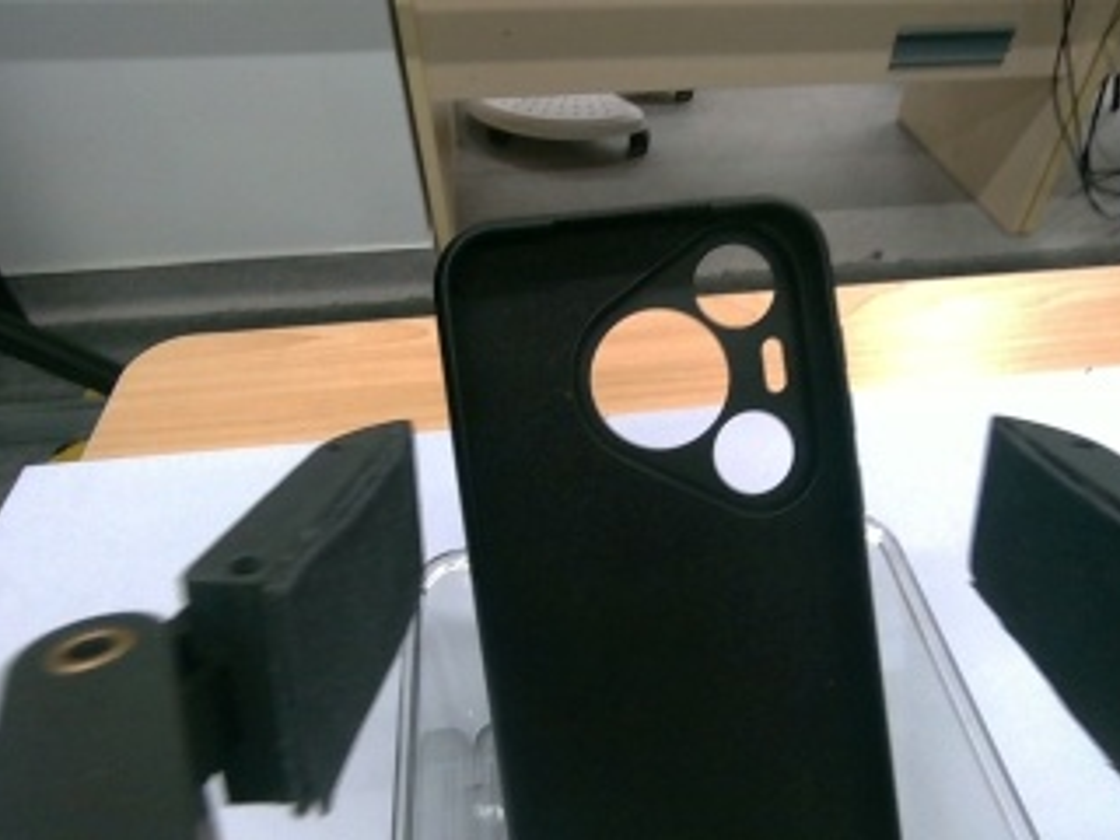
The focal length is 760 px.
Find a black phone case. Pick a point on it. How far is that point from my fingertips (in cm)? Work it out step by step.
Where the fingertips would meet: pixel (691, 462), depth ≈ 11.2 cm
Black phone case: pixel (666, 565), depth ≈ 15.4 cm
Forward = object depth - fingertip depth = 15.4 - 11.2 = 4.2 cm
Right of the fingertips ≈ -0.1 cm
Down from the fingertips ≈ 2.3 cm
Total distance = √(forward² + right² + down²) = √(4.2² + (-0.1)² + 2.3²) = 4.8 cm
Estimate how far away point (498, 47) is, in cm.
117.9
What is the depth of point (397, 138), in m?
1.22
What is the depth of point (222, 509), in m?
0.25
